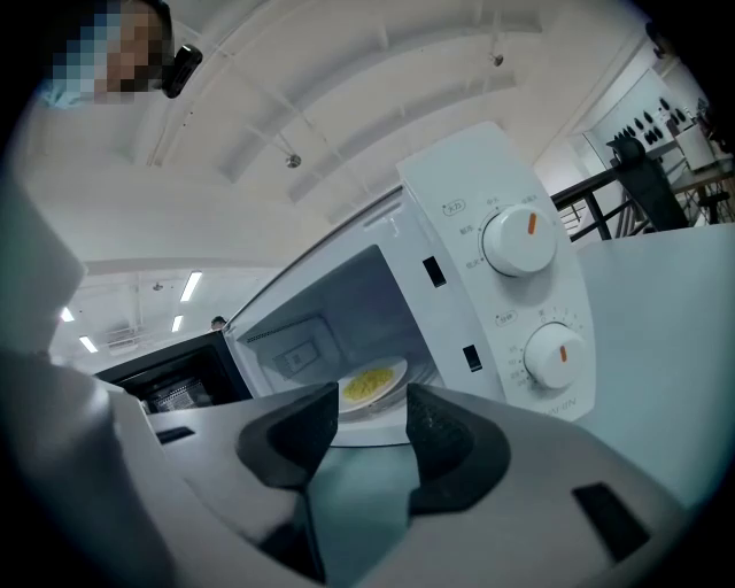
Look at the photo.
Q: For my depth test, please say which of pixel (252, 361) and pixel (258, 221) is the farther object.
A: pixel (258, 221)
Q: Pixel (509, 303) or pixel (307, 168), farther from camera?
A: pixel (307, 168)
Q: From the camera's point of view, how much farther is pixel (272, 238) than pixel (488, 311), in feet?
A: 8.1
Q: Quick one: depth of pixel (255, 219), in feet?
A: 7.6
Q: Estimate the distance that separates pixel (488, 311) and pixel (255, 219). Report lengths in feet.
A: 10.4
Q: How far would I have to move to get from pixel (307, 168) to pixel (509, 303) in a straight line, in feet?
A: 12.0
